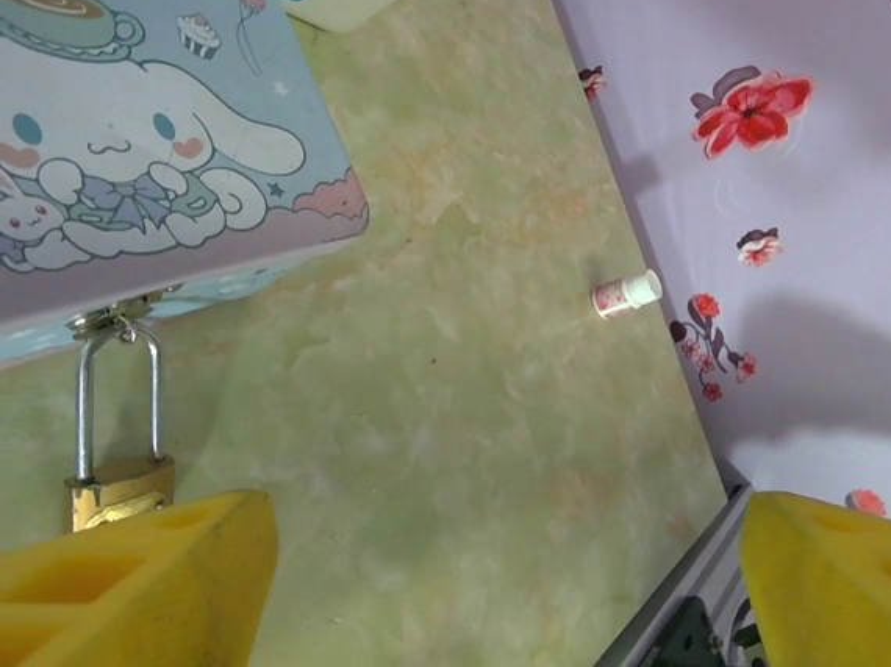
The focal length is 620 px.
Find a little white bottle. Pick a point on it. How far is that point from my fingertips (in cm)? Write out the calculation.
Where the fingertips would meet: at (507, 483), depth ≈ 9.5 cm
Little white bottle: at (626, 294), depth ≈ 49.3 cm
Ahead = object depth - fingertip depth = 49.3 - 9.5 = 39.8 cm
Right of the fingertips ≈ 10.0 cm
Down from the fingertips ≈ -2.8 cm
Total distance = √(ahead² + right² + down²) = √(39.8² + 10.0² + (-2.8)²) = 41.1 cm
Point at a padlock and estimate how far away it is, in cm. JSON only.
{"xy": [118, 488], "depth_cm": 18.5}
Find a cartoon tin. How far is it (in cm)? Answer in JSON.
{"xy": [141, 121], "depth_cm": 17.3}
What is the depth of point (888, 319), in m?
0.575
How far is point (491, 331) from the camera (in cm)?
39.2
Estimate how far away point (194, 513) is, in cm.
8.2
